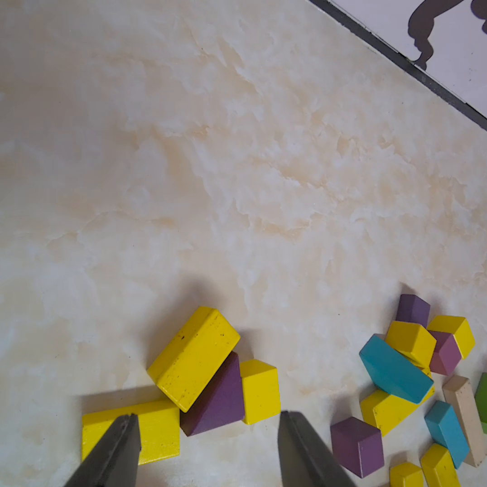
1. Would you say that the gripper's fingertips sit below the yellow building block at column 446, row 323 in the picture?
yes
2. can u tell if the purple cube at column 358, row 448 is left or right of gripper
right
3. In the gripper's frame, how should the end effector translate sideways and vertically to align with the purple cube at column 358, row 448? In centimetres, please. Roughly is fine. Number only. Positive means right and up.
12, -15
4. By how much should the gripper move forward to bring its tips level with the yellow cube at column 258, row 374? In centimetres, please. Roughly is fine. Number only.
9
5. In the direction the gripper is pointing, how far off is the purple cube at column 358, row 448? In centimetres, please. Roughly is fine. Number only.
9
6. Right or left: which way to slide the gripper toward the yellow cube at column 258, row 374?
right
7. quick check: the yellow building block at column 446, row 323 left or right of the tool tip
right
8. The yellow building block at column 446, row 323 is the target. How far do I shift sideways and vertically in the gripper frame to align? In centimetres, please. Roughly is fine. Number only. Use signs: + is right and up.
26, -12
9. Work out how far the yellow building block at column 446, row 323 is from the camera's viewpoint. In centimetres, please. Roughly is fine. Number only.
33
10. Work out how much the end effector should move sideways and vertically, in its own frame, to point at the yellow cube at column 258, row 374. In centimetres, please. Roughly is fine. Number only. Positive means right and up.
4, -7
